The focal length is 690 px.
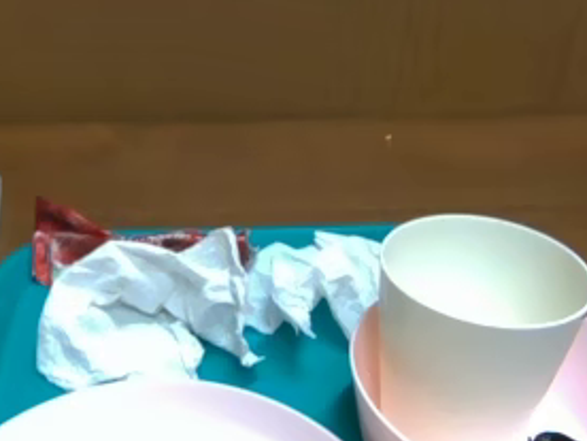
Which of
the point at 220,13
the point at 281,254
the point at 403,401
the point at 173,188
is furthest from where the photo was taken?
the point at 220,13

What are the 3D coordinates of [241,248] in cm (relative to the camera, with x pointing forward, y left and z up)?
(37.8, 3.0, -1.5)

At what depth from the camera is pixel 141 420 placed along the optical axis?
0.958ft

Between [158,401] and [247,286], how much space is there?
0.283ft

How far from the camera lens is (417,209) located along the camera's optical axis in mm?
494

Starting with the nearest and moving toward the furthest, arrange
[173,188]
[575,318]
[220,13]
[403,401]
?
[575,318]
[403,401]
[173,188]
[220,13]

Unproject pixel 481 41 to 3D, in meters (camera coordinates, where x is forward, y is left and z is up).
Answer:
(0.612, -0.156, 0.151)

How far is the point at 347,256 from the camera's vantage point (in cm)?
40.0

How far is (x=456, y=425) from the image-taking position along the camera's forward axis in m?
0.27

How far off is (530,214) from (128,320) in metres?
0.29

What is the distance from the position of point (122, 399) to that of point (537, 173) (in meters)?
0.38

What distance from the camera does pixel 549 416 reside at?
0.32 metres

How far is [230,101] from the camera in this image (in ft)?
1.99

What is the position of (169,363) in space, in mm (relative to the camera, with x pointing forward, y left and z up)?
(328, 61, -69)

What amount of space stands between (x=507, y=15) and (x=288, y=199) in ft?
0.85

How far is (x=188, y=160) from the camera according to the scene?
21.34 inches

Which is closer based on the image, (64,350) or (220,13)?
(64,350)

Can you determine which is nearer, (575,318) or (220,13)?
(575,318)

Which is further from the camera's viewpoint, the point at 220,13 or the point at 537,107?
the point at 537,107

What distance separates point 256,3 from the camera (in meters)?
0.56

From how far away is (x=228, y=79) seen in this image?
0.59 metres

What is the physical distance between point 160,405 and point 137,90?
0.36 m

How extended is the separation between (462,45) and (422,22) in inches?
1.71
